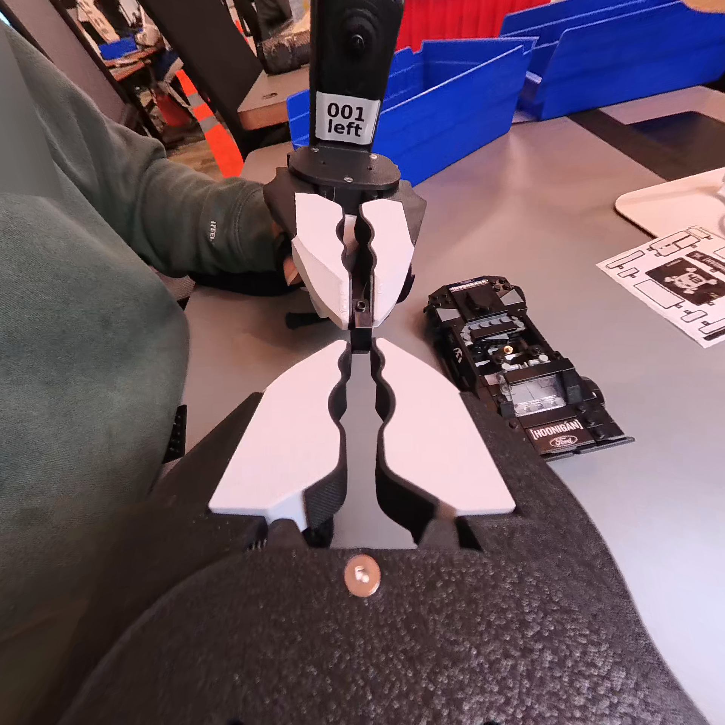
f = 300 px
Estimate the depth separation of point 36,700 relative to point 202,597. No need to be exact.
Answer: 4 in
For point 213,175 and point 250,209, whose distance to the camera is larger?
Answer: Point 213,175
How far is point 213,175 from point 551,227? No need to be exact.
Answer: 126 in
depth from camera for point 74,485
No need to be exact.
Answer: 7 in
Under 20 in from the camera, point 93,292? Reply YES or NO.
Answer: YES
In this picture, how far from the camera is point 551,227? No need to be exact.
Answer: 13 in
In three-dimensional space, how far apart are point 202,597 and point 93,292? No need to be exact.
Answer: 10 in
